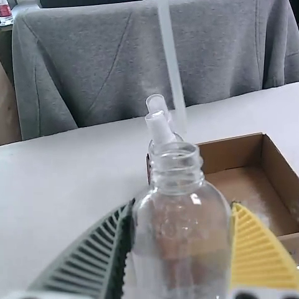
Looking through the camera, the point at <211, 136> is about forty-six centimetres away.
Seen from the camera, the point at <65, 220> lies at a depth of thirty-seven centimetres.
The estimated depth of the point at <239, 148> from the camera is thirty-seven centimetres.
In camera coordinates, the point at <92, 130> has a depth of fifty-four centimetres.
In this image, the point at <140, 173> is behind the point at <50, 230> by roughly six centimetres.
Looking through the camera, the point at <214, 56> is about fifty centimetres away.
